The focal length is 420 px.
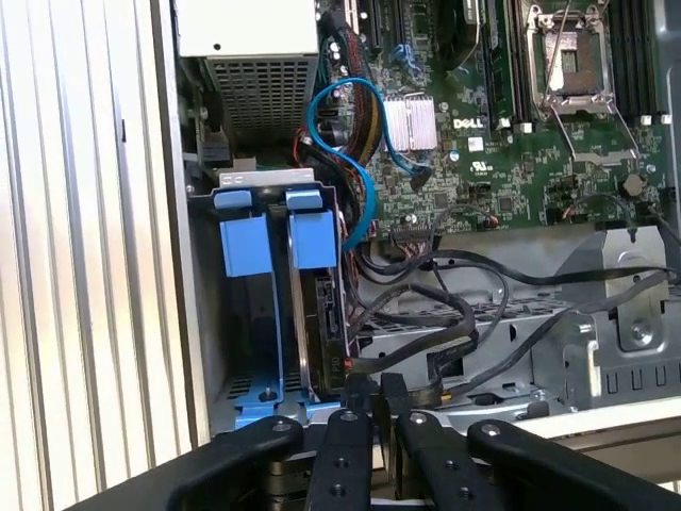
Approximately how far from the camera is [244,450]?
100 millimetres

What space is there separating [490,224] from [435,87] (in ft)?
0.400

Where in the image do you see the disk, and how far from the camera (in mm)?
(325,310), 205 mm

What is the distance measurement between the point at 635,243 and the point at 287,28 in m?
0.264

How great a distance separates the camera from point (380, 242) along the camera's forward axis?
347 millimetres

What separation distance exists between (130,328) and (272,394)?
0.570 feet

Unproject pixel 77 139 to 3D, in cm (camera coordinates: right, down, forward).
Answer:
(-20.9, -9.5, 32.9)

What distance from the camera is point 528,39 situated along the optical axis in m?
0.362

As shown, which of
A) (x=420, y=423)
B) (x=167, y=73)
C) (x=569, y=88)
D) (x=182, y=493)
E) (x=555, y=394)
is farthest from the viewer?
(x=569, y=88)

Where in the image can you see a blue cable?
[369,196]

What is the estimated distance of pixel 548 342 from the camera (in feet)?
0.839

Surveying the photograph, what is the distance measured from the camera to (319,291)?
0.672ft

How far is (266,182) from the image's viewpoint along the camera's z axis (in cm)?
19.7

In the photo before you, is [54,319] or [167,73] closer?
[167,73]

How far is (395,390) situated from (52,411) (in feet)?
1.034

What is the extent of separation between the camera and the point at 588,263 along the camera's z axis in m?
0.296

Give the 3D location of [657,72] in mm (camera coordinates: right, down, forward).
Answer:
(284, -169, 375)

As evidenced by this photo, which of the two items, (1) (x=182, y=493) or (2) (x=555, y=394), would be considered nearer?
(1) (x=182, y=493)

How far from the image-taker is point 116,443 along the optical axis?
13.21 inches
